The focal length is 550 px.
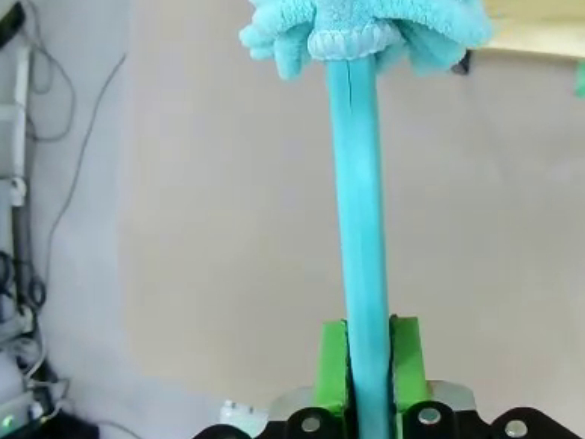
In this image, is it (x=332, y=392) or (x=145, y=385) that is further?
(x=145, y=385)

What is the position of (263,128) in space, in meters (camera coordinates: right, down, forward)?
(-0.032, -0.096, 0.576)

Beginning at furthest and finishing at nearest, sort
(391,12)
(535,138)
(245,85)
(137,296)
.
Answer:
1. (137,296)
2. (245,85)
3. (535,138)
4. (391,12)

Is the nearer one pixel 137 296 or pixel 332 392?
pixel 332 392

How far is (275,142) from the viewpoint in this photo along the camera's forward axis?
22.56 inches

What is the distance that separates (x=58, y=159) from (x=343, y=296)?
64.11 inches

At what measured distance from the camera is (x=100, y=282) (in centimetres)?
186.2

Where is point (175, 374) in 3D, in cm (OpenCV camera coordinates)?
(-15.1, 19.9, 67.4)

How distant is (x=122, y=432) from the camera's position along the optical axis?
6.356 ft

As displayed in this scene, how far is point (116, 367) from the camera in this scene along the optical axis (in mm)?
1889

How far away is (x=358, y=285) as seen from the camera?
0.439 ft

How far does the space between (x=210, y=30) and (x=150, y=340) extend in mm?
389

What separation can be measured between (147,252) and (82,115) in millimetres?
1349

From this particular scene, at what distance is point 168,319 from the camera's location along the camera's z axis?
664mm

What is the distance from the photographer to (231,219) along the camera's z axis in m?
0.606

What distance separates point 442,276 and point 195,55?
14.26 inches

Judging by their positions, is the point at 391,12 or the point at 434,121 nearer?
the point at 391,12

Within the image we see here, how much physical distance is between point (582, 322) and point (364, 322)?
1.430 ft

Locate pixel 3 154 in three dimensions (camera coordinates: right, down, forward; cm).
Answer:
(-116.7, -24.7, 199.0)

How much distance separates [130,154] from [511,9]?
1.571 feet

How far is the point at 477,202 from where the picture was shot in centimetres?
50.0

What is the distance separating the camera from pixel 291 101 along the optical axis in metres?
0.559

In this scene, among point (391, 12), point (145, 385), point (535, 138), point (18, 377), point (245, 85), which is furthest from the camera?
point (18, 377)
